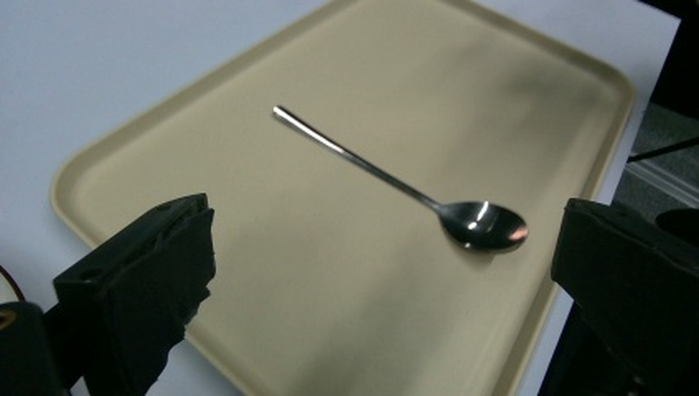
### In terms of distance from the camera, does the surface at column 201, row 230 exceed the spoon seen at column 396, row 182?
No.

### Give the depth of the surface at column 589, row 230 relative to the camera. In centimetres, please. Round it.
Its depth is about 8 cm.

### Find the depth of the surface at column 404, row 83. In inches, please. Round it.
It's roughly 12 in from the lens.

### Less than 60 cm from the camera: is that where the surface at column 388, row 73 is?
Yes.

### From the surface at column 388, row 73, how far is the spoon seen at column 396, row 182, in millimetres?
Just about 112 mm.

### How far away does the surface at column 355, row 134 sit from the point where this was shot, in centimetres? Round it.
26 cm, roughly.

